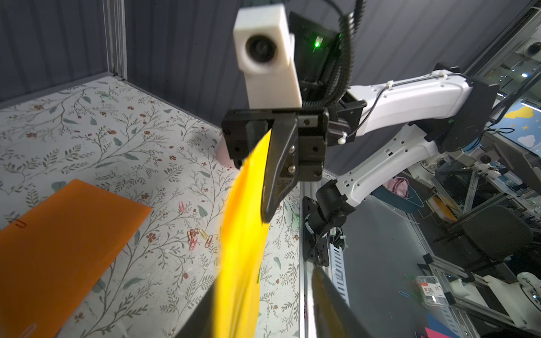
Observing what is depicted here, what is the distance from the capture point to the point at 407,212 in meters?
0.84

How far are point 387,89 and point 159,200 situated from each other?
0.47 metres

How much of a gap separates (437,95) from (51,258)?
62.7 cm

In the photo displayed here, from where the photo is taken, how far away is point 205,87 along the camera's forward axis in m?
0.67

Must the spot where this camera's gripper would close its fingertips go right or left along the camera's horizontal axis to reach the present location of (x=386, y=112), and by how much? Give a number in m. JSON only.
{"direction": "right", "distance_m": 0.180}

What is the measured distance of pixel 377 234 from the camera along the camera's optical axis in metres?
0.66

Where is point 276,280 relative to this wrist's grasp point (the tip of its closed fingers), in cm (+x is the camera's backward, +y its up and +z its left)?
(-30.5, -17.0, -1.3)

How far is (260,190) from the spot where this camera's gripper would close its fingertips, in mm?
49

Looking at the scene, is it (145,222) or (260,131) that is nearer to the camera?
(260,131)

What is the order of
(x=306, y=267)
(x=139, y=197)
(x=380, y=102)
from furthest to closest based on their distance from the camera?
(x=306, y=267) > (x=139, y=197) > (x=380, y=102)

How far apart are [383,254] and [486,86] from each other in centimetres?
48.8

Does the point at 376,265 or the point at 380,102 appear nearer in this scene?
the point at 380,102

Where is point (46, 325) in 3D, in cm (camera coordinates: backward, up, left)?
(-23.7, -18.4, 28.1)

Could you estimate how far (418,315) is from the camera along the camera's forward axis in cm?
49.3

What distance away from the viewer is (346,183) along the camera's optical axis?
1.478 feet

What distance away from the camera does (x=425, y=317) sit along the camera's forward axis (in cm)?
50.1

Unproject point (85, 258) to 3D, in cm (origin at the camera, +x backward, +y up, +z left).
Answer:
(-29.4, -13.0, 28.7)

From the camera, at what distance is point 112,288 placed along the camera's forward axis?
28.5cm

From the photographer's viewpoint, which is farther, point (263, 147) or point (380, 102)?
point (380, 102)

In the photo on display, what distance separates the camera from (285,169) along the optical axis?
0.17m

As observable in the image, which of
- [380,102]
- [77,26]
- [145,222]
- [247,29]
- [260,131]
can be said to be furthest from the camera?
[77,26]

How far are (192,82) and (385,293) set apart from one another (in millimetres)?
845

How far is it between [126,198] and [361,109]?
0.45 metres

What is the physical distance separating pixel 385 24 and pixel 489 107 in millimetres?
339

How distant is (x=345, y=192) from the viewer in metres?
0.45

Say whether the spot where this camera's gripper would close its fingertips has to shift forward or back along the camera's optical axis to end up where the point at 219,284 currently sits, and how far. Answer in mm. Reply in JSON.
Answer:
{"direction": "back", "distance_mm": 23}

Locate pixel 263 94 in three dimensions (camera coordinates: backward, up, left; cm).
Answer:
(-16.6, 6.1, 0.6)
